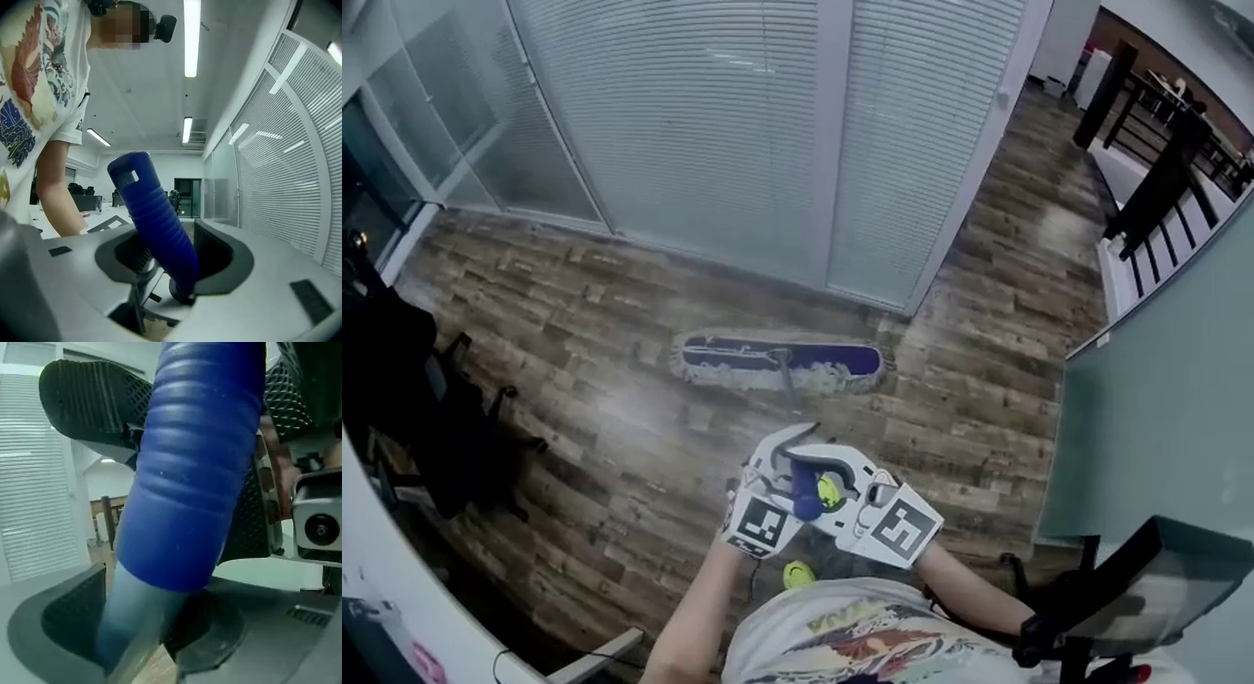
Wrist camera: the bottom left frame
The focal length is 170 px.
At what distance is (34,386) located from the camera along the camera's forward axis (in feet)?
2.045

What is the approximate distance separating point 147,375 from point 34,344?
113.7 cm

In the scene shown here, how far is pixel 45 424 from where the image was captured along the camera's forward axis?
2.329 ft

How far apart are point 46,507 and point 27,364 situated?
1027 mm

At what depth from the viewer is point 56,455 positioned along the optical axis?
775 mm

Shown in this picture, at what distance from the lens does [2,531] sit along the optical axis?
562 mm

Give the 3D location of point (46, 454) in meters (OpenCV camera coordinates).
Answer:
(-0.694, -0.320, 0.729)

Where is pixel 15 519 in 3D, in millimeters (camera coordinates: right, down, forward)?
(-766, 72, 610)

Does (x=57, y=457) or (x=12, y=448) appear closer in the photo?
(x=12, y=448)

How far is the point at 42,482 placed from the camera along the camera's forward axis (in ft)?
2.360

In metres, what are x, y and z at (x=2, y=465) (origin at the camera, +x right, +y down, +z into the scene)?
(-0.845, -0.213, 0.545)

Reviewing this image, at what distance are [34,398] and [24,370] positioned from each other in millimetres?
265

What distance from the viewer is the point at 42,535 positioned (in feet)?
2.371

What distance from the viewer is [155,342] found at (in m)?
1.578

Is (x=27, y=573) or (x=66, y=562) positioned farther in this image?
(x=66, y=562)

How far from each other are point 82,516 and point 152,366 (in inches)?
70.45

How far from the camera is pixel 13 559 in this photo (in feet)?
1.978

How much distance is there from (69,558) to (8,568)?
1.100 feet

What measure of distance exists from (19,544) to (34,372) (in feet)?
3.739

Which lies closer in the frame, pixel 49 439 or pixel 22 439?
pixel 22 439

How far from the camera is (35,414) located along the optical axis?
0.656 metres
